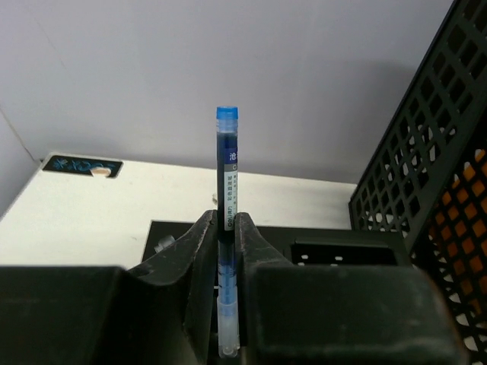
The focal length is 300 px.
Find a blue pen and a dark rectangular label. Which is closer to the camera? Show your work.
Blue pen: pixel (227, 114), depth: about 12.8 cm
Dark rectangular label: pixel (58, 163), depth: about 43.7 cm
Depths: 12.8 < 43.7
Closer: blue pen
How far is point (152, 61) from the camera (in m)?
0.332
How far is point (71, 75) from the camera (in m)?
0.352
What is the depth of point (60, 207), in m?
0.385
